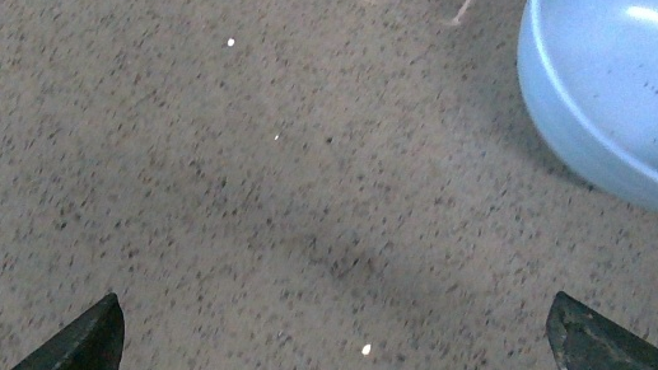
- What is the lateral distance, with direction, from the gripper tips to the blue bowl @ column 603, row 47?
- right by 14.6 cm
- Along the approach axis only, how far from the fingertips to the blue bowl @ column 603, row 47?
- roughly 16.9 cm
